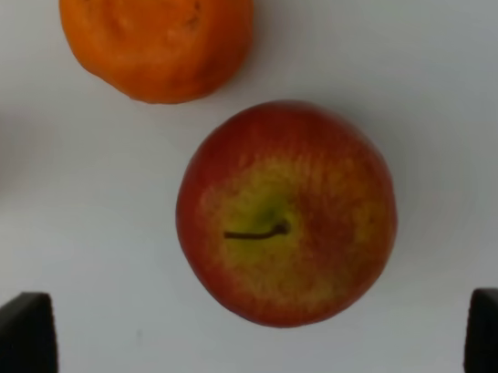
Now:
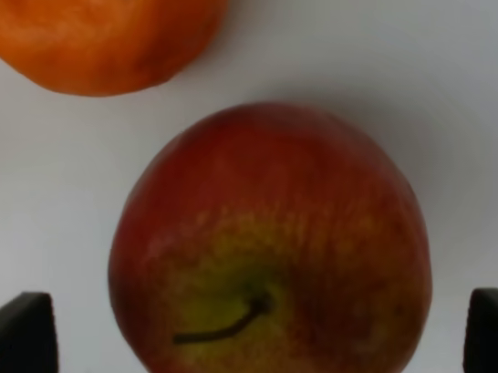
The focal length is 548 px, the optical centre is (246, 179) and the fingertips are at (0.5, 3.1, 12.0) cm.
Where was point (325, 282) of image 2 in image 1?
[322, 201]
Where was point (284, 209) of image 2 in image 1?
[295, 153]
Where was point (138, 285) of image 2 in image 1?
[199, 210]
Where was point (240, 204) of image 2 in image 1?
[267, 151]
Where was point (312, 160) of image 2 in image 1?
[312, 125]
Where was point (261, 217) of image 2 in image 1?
[280, 159]
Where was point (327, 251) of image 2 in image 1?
[324, 179]
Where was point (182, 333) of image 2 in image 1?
[230, 231]
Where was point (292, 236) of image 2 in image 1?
[301, 170]
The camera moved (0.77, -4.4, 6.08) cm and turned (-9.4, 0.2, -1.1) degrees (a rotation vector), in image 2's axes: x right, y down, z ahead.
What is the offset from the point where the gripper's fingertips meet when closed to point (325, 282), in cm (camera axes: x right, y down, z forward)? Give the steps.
Same point in image 1: (322, 201)
Lens distortion: small
With the camera's turn undone = (322, 201) rotated by (9.4, -0.2, 1.1) degrees = (321, 112)
Shift in y = 112 - 282 = -170 px
Pixels from centre = 112 - 179 = -67 px
Depth = (focal length · move down - pixels from centre · move ahead) / shift = (548 · (-4.4) - (-67) · 6.08) / (-170) = (-2411.2 - (-407.36)) / (-170) = -2003.84 / (-170) = 11.8 cm
Right of the camera = (x - centre x) · depth / focal length = (325 - 246) · 11.8 / 548 = 1.7 cm
Down from the camera = (y - centre y) · depth / focal length = (282 - 179) · 11.8 / 548 = 2.2 cm
Offset = (right, down, depth) - fingertips = (1.7, 2.2, 11.8) - (0.5, 3.1, 12.0) = (1.2, -0.9, -0.2) cm
Between the fingers? yes
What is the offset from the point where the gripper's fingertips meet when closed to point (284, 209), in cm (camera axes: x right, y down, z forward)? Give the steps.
Same point in image 1: (295, 153)
Lens distortion: small
With the camera's turn undone = (295, 153) rotated by (9.4, -0.2, 1.1) degrees = (295, 62)
Shift in y = 62 - 209 = -147 px
Pixels from centre = 62 - 179 = -117 px
Depth = (focal length · move down - pixels from centre · move ahead) / shift = (548 · (-4.4) - (-117) · 6.08) / (-147) = (-2411.2 - (-711.36)) / (-147) = -1699.84 / (-147) = 11.6 cm
Right of the camera = (x - centre x) · depth / focal length = (284 - 246) · 11.6 / 548 = 0.8 cm
Down from the camera = (y - centre y) · depth / focal length = (209 - 179) · 11.6 / 548 = 0.6 cm
Offset = (right, down, depth) - fingertips = (0.8, 0.6, 11.6) - (0.5, 3.1, 12.0) = (0.3, -2.5, -0.4) cm
Between the fingers? no
